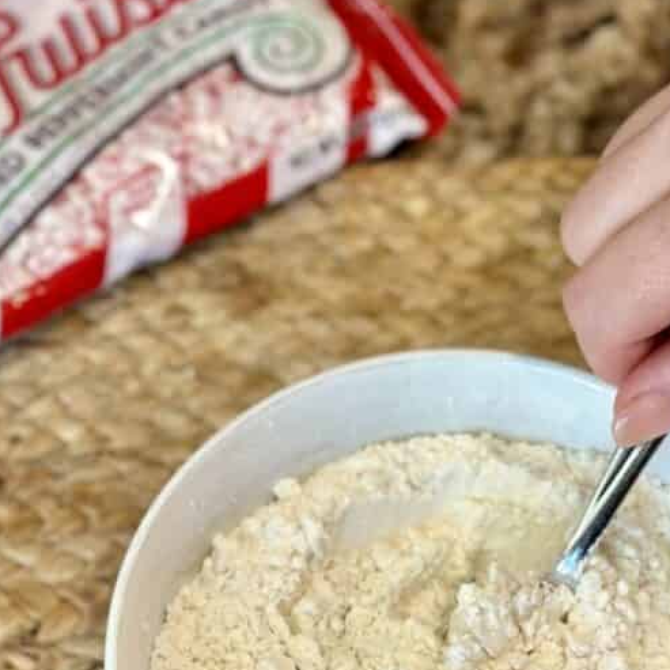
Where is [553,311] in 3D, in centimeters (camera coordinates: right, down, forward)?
(10, -1, 77)

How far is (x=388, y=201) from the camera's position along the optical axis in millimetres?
819

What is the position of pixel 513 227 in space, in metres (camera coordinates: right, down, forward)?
(0.08, -0.05, 0.81)

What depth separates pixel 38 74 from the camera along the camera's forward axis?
0.81 metres

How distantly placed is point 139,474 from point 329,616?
148 millimetres

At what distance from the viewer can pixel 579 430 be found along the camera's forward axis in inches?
25.5

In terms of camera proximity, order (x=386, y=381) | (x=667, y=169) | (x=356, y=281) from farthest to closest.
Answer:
(x=356, y=281)
(x=386, y=381)
(x=667, y=169)

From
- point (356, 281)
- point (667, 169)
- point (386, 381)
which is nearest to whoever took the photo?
point (667, 169)

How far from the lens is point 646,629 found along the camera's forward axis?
589mm

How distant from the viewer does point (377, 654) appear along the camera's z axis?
1.91 feet

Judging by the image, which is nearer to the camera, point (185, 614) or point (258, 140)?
point (185, 614)

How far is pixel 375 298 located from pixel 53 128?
6.4 inches

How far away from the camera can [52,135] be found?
79 cm

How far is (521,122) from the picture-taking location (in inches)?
33.5

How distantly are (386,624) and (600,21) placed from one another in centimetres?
40

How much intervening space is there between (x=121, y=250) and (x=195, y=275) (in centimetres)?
4

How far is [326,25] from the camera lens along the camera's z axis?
0.84m

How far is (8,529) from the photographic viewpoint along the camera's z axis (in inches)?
27.5

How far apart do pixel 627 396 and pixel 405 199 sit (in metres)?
0.27

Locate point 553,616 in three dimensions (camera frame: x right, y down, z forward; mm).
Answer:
(73, 94, 589)

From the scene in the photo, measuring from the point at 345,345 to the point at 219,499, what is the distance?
15 cm

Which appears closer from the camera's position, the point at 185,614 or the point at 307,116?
the point at 185,614
